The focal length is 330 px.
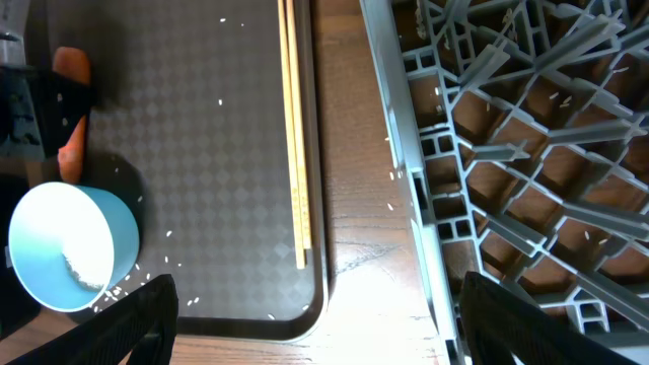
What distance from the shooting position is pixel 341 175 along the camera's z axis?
0.288 m

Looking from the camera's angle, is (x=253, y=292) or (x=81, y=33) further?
(x=81, y=33)

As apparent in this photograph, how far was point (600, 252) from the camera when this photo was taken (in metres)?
0.236

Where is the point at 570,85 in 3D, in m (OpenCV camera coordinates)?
(0.178, -0.068, 0.233)

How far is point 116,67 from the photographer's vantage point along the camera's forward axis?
326 mm

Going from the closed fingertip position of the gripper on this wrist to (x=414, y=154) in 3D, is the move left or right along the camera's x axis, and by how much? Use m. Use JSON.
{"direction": "right", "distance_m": 0.050}

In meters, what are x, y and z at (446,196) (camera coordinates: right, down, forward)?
(0.097, 0.012, 0.255)

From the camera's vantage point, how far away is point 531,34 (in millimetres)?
232

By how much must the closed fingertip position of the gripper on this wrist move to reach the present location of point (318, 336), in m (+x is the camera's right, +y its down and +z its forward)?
(-0.002, 0.108, 0.206)

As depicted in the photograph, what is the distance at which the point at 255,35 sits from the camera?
0.962ft

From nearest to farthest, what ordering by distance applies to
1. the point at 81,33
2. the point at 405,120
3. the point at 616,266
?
the point at 405,120 < the point at 616,266 < the point at 81,33

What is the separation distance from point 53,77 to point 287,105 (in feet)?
0.614

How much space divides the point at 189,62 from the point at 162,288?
27.5 cm

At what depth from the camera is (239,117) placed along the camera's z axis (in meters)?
0.301

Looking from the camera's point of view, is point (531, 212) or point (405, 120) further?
point (531, 212)

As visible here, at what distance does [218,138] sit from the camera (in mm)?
306

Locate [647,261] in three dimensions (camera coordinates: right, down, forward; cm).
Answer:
(24.0, 5.9, 24.0)

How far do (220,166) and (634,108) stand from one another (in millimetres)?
330

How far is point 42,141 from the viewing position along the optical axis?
0.249 metres

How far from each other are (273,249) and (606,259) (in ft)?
0.842

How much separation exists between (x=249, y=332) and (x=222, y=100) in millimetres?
217

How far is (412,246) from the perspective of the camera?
27.9 centimetres

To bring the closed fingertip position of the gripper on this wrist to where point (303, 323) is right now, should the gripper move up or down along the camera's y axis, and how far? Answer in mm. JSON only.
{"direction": "down", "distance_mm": 95}

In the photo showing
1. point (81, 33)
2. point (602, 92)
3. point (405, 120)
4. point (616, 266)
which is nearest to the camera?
point (405, 120)

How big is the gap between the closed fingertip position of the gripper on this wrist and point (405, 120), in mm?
116

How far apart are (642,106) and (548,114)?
0.187 ft

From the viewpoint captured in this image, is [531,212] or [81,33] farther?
[81,33]
